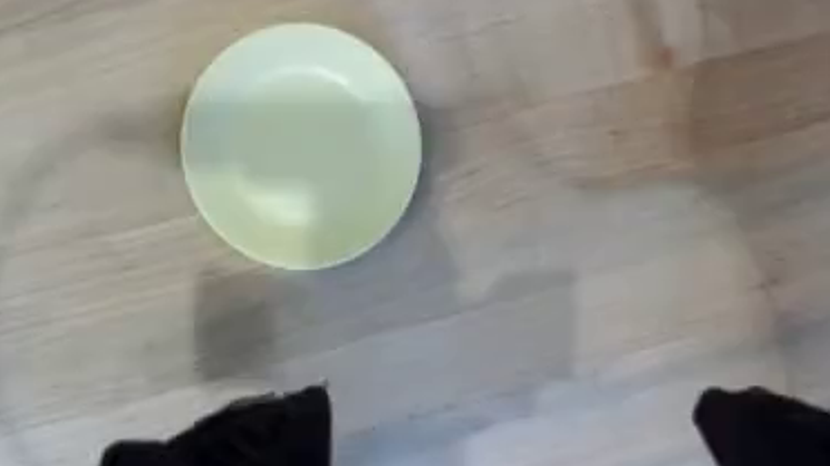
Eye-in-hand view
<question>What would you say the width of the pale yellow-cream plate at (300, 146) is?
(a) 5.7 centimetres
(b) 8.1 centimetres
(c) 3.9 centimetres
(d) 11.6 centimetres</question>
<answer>d</answer>
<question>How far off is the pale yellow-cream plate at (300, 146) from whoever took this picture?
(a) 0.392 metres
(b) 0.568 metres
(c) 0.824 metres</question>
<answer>a</answer>
